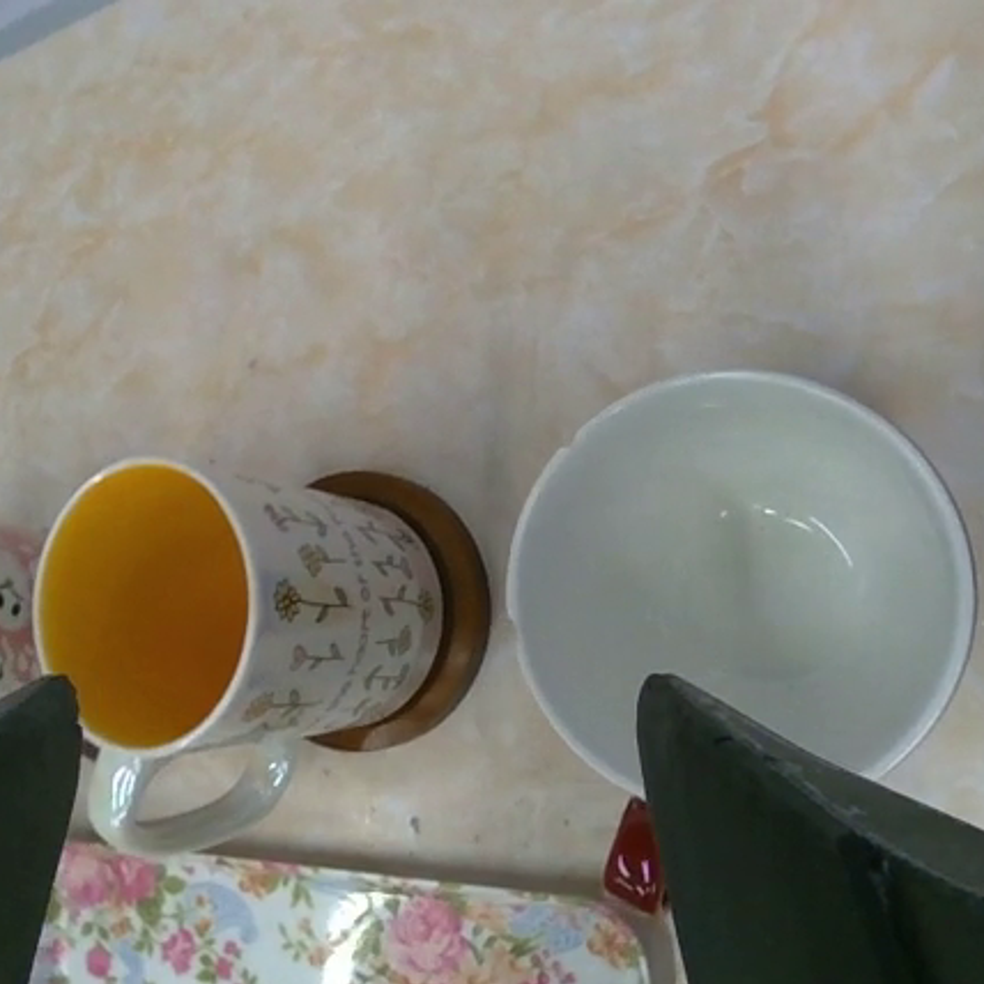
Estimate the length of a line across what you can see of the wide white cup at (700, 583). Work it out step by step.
Actual span ≈ 11.2 cm
Edge pixels: (506, 601), (971, 560)
Apparent span = √((971 − 506)² + (601 − 560)²) = 467 px
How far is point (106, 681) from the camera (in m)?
0.31
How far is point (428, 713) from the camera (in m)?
0.38
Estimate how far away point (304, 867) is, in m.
0.39
